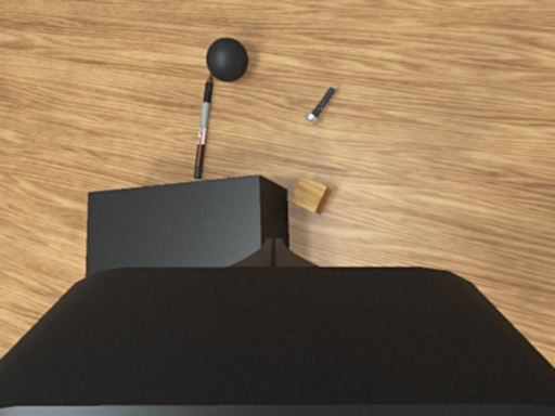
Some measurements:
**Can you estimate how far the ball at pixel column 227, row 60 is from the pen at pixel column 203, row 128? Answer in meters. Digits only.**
0.074

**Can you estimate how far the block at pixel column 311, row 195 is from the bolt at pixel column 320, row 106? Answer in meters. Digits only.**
0.088

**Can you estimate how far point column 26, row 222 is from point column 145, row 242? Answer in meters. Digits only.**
0.246

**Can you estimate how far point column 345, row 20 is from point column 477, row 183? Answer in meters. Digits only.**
0.201

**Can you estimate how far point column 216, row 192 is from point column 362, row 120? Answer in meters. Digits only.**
0.154

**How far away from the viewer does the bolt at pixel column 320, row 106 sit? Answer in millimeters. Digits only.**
377

